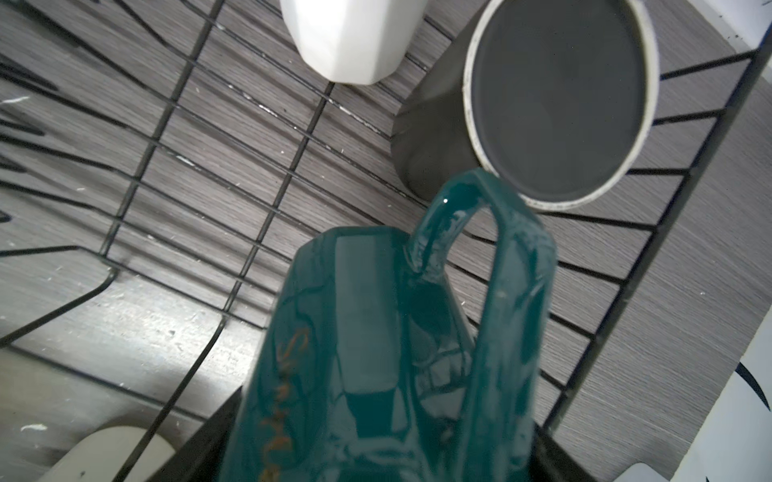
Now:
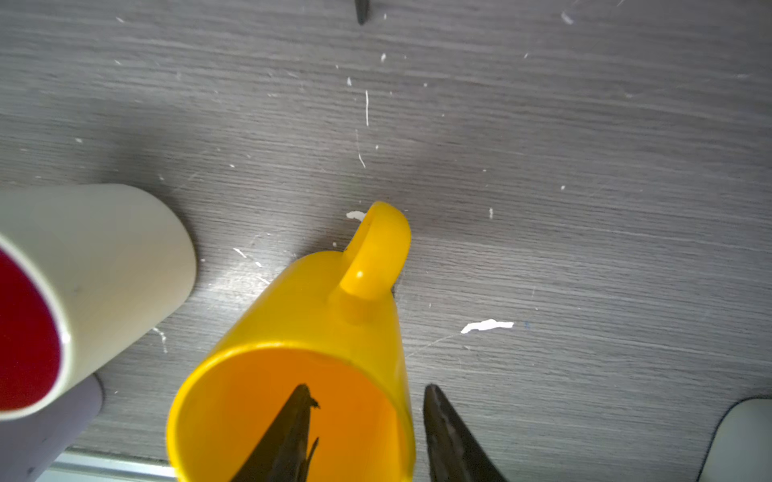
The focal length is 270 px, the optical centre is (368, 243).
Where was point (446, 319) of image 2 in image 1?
out of view
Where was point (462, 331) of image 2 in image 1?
out of view
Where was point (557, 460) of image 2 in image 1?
out of view
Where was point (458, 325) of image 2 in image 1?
out of view
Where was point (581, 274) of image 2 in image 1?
out of view
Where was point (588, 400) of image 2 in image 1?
out of view
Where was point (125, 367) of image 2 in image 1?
out of view
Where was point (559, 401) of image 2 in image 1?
out of view
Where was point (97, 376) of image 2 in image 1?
out of view
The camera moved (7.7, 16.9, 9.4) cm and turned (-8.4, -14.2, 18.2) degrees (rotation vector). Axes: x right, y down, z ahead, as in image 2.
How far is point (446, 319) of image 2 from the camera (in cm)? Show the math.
Match in image 1: out of view, so can't triangulate
Depth by eye ≈ 18.2 cm
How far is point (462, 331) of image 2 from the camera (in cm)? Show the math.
Match in image 1: out of view, so can't triangulate
Depth by eye ≈ 18.4 cm
